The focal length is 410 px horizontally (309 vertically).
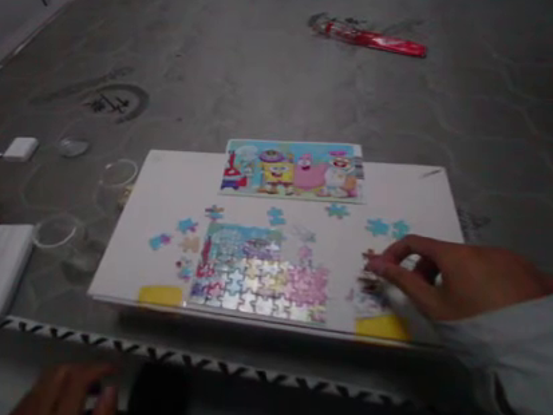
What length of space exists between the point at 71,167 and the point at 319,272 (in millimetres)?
444

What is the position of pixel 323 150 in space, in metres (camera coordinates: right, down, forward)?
(0.055, -0.089, 0.501)

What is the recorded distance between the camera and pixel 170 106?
2.359ft

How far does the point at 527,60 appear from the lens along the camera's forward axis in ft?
2.545

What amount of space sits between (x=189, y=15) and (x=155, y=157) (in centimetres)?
67.1

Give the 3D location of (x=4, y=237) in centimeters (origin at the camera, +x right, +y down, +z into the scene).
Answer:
(-37.3, 5.8, 55.7)

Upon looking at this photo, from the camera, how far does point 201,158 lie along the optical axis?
0.499 meters

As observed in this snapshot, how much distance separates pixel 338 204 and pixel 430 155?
10.65 inches

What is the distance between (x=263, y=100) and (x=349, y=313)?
485mm

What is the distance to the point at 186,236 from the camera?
17.67 inches

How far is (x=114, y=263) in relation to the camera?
433mm

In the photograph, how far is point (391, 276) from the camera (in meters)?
0.358

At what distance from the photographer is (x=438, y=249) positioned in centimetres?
32.4

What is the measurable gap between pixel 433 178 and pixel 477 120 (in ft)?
0.979

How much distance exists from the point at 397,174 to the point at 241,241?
196mm

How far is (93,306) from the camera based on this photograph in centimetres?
55.3

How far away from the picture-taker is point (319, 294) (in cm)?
42.6

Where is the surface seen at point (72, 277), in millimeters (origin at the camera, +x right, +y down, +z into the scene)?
(-267, 119, 562)
